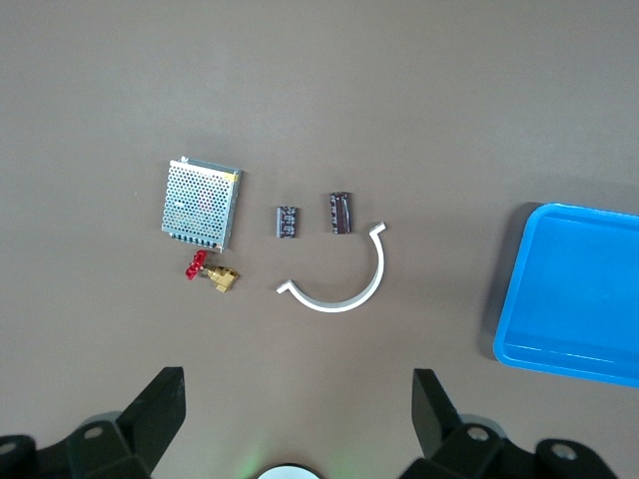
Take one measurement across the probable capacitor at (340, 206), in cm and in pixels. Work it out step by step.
True span ≈ 6.3 cm
Edge pixels: (340, 192), (340, 234)
Apparent span = 234 - 192 = 42 px
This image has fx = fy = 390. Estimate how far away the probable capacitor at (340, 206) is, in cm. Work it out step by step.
Depth = focal length · true span / apparent span = 390 · 6.3 / 42 = 58.5 cm
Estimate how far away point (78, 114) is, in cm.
60.1
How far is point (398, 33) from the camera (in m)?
0.550
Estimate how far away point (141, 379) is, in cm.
69.2
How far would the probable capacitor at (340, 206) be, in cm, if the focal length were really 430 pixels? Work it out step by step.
Depth = focal length · true span / apparent span = 430 · 6.3 / 42 = 64.5 cm
